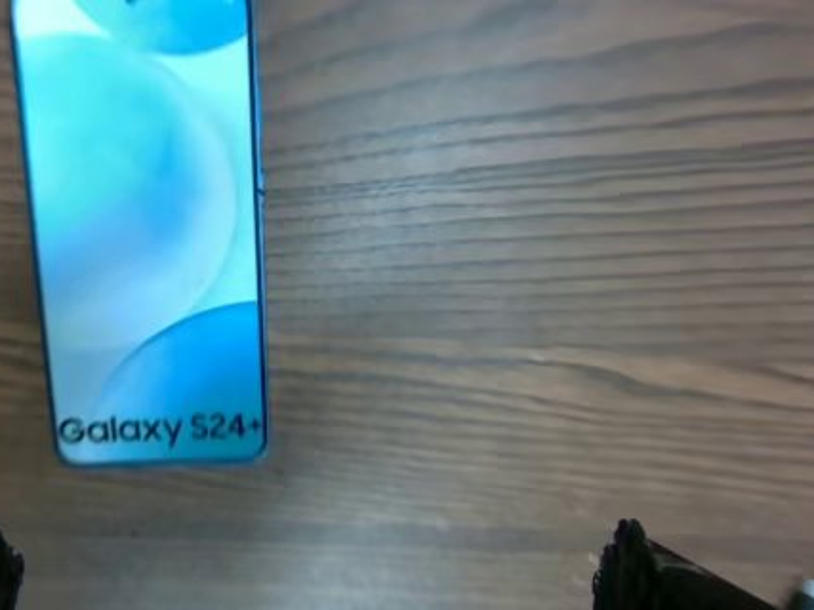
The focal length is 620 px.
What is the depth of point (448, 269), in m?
0.220
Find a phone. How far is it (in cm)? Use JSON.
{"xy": [138, 79], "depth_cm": 19.3}
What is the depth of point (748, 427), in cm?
24.0
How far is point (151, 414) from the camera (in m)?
0.214
